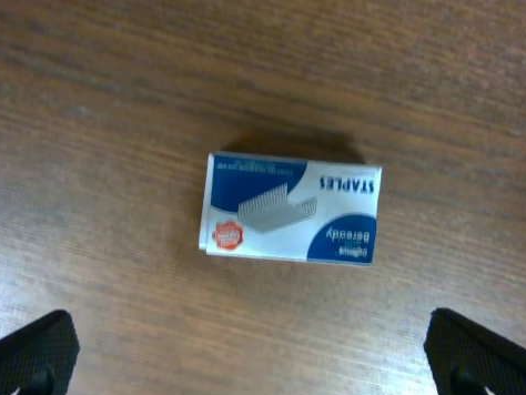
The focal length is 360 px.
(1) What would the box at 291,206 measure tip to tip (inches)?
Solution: ~2.0 inches.
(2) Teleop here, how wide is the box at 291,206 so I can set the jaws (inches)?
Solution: ~1.2 inches.
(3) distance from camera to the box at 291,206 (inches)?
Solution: ~4.2 inches.
